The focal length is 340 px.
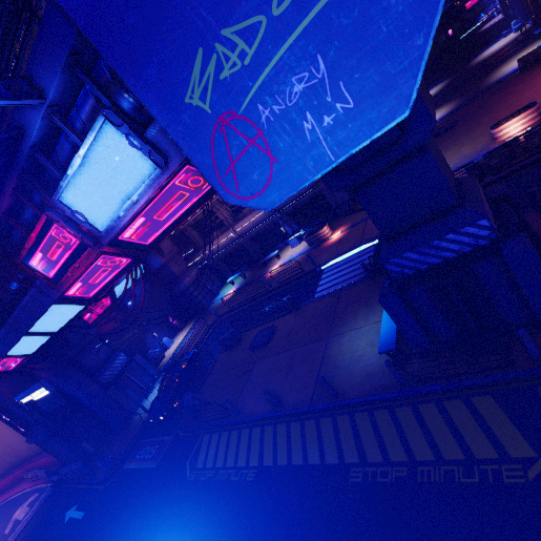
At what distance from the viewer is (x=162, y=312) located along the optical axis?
35164 mm

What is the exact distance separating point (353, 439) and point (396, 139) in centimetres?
895

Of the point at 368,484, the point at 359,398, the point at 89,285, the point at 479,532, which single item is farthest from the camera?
the point at 89,285

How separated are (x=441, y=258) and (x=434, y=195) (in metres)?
1.86

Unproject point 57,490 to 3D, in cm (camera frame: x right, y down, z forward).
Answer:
(-1627, 1676, 2386)

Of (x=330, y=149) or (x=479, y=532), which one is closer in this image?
(x=330, y=149)

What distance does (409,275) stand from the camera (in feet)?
34.5

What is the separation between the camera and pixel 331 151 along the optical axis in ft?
20.7

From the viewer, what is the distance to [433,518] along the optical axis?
7.58 metres

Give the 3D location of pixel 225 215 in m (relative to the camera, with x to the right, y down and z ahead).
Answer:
(-4.54, -5.28, 33.58)

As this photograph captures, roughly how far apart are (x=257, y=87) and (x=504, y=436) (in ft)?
31.0

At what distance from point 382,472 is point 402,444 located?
0.96m

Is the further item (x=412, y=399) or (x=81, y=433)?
(x=81, y=433)

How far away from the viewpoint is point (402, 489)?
8.52 metres

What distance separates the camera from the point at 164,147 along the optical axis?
766 cm

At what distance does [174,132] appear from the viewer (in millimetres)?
7066

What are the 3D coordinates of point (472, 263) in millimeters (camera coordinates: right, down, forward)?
(5499, -160, 9471)

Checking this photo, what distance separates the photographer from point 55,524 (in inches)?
773

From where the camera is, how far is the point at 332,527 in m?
8.83

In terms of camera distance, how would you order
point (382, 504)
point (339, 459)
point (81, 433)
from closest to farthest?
point (382, 504) → point (339, 459) → point (81, 433)

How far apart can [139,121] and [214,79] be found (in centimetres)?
260

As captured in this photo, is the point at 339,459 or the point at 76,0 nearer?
the point at 76,0

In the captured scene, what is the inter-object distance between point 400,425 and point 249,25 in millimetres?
10552
